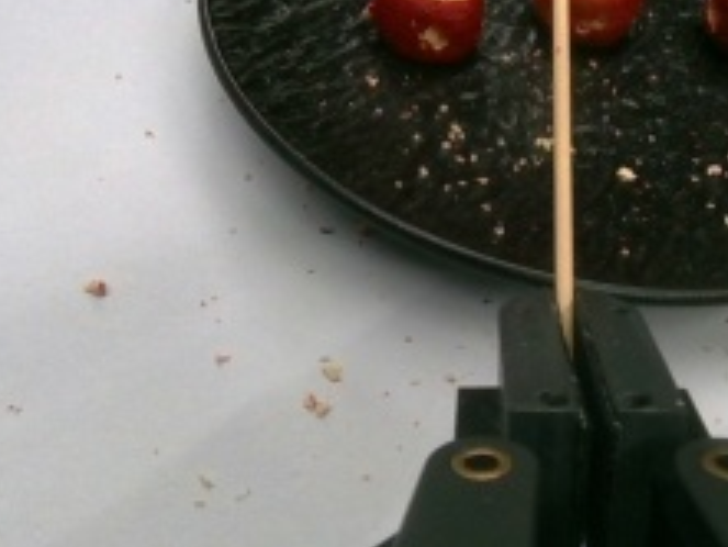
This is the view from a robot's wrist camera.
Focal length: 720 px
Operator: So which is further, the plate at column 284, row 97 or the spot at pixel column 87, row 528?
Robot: The plate at column 284, row 97 sits farther back.
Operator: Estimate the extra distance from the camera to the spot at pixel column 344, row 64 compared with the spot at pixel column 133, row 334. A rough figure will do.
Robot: 3 cm, approximately.
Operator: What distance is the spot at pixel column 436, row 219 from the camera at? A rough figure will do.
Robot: That's 15 cm.
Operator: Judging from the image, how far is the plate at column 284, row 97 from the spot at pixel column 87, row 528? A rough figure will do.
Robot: The distance is about 10 cm.
